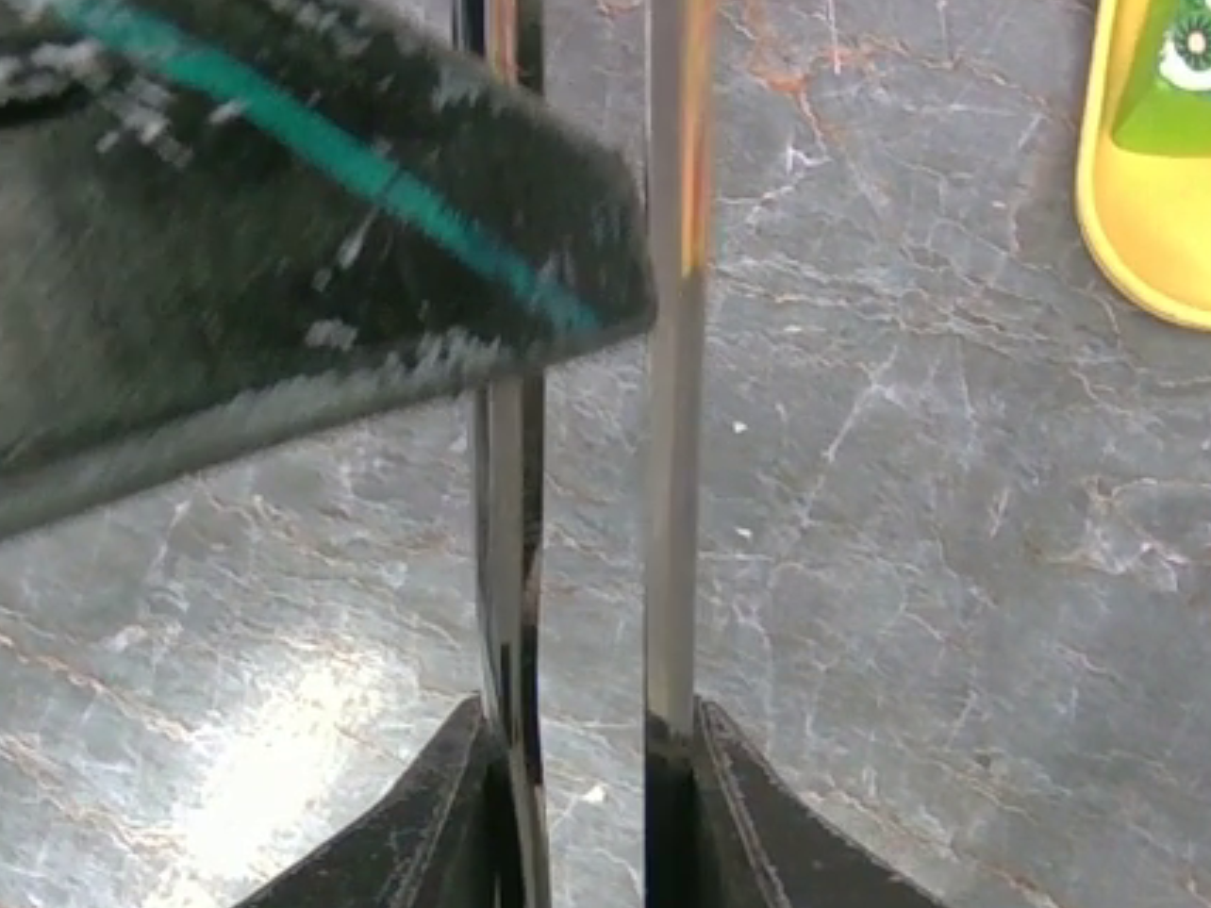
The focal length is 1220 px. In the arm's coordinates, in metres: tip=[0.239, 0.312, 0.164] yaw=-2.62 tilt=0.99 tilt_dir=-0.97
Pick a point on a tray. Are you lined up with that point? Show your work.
Tray: at (1201, 227)
Where the gripper would land if lowered vertically: (669, 717)
Error right in the image ≈ 0.129 m
Error up in the image ≈ 0.115 m
Image right, in the arm's axes = (cos(yaw), sin(yaw)) = (cos(-2.62), sin(-2.62)) = (-0.867, -0.498)
Image up, in the arm's axes = (-sin(yaw), cos(yaw)) = (0.498, -0.867)
Move = error right × image right + error up × image up = 0.129 × (-0.867, -0.498) + 0.115 × (0.498, -0.867) = (-0.055, -0.164) m
New position = tip + move = (0.239, 0.312) + (-0.055, -0.164) = (0.184, 0.148) m
Length of the move = √((-0.055)² + (-0.164)²) = 0.173 m
Lined up (within 0.02 m)? 0.173 ≥ 0.02, so no
